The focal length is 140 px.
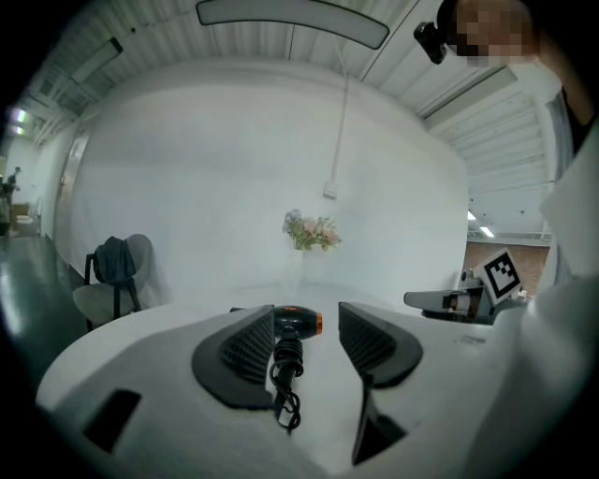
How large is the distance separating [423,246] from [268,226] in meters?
1.27

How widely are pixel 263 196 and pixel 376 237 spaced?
784 mm

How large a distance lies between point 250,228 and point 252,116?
76.1 cm

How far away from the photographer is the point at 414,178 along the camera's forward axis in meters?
0.96

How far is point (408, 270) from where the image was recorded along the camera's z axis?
3.200 feet

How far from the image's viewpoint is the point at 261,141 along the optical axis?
0.76m

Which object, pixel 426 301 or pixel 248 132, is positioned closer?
pixel 426 301

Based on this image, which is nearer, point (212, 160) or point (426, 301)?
point (426, 301)

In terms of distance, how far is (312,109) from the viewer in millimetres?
801

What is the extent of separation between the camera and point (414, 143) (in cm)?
96.0

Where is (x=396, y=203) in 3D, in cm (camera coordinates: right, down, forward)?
(71.1, -26.3, 93.0)

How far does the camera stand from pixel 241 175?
75.3 cm

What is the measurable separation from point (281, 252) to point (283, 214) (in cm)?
21.7

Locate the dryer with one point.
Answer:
(294, 322)

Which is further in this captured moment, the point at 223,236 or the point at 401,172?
the point at 401,172

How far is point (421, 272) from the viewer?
100.7 cm

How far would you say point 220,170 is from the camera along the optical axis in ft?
2.39

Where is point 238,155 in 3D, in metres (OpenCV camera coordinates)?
(-0.384, -0.502, 0.743)
